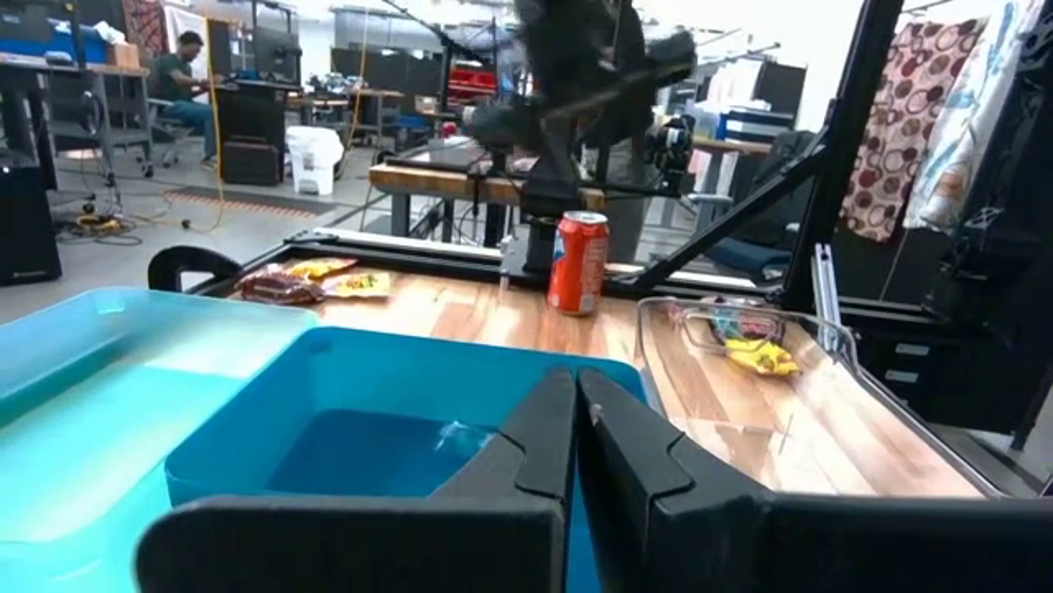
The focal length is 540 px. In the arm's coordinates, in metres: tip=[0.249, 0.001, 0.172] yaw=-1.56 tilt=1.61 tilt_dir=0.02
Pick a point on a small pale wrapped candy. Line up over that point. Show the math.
Small pale wrapped candy: at (453, 435)
Going straight down, the gripper lands: below the picture
Error right in the picture ≈ -0.053 m
Error up in the picture ≈ 0.258 m
Picture right, in the arm's axes = (cos(yaw), sin(yaw)) = (cos(-1.56), sin(-1.56)) = (0.011, -1.000)
Picture up, in the arm's axes = (-sin(yaw), cos(yaw)) = (1.000, 0.011)
Move = error right * picture right + error up * picture up = -0.053 * (0.011, -1.000) + 0.258 * (1.000, 0.011) = (0.257, 0.056) m
New position = tip + move = (0.249, 0.001) + (0.257, 0.056) = (0.506, 0.057) m
Length of the move = sqrt(0.257^2 + 0.056^2) = 0.263 m
Already lined up (within 0.02 m)? 0.263 >= 0.02, so no
